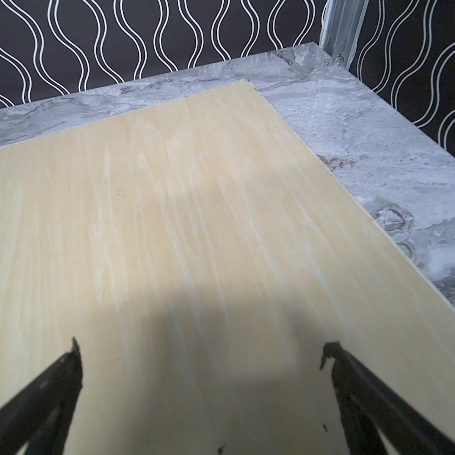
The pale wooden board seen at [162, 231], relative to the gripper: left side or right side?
Left, that's it.

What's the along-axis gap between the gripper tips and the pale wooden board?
Roughly 4.0 inches ahead of the tips.

